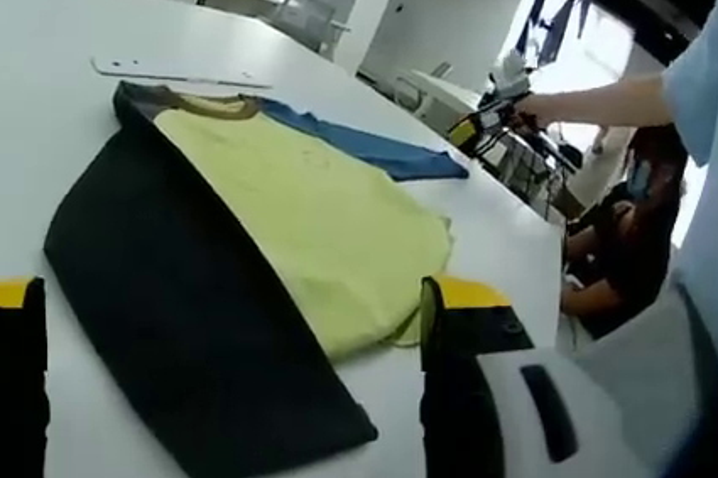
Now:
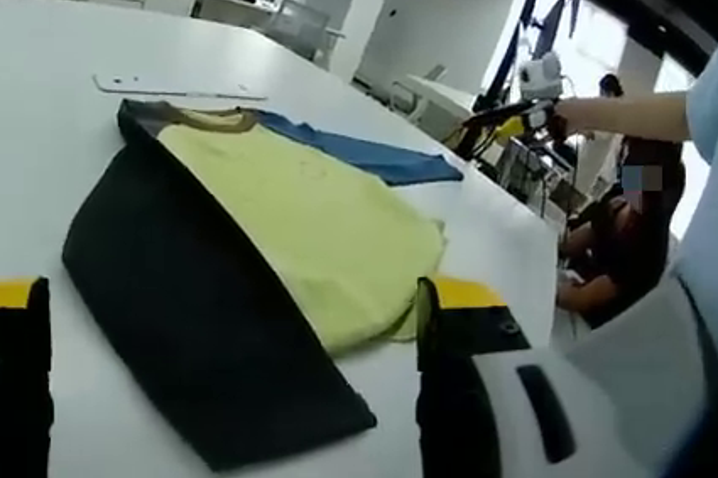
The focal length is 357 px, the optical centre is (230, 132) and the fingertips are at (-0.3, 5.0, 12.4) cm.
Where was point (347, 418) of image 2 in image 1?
[346, 429]
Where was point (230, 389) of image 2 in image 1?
[221, 396]
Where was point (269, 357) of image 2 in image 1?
[265, 361]
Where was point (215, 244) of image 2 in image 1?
[211, 235]
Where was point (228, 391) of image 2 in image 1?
[219, 397]
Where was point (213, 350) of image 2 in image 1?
[204, 352]
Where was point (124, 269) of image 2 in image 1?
[111, 259]
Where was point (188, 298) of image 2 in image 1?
[179, 293]
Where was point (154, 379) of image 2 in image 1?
[138, 384]
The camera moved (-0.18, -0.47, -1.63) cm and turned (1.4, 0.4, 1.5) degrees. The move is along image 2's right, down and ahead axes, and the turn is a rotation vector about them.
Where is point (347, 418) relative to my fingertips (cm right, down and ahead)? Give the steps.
Match in image 1: (346, 429)
Lens distortion: too large to triangulate
Depth ≈ 13.5 cm
Right of the camera ≈ 6.1 cm
Down from the camera ≈ 15.1 cm
Offset = (right, down, depth) − fingertips = (6.1, 15.1, 13.5) − (-0.3, 5.0, 12.4) = (6.4, 10.1, 1.1) cm
Between the fingers? no
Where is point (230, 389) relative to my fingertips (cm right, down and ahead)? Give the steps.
Match in image 1: (221, 396)
Lens distortion: large, but it mostly cancels out here
With the camera's turn undone = (221, 396) rotated by (-1.4, -0.4, -1.5) degrees = (225, 410)
Parallax in y = 410 − 389 = 21 px
Pixels from centre = 410 − 132 = 278 px
Depth = (focal length × move down − pixels from centre × move ahead) ÷ parallax = (357 × (-0.47) − 278 × (-1.63)) ÷ 21 = (-167.79 − (-453.14)) ÷ 21 = 285.35 ÷ 21 = 13.6 cm
Right of the camera ≈ 0.0 cm
Down from the camera ≈ 12.1 cm
Offset = (right, down, depth) − fingertips = (0.0, 12.1, 13.6) − (-0.3, 5.0, 12.4) = (0.3, 7.1, 1.2) cm
Between the fingers? no
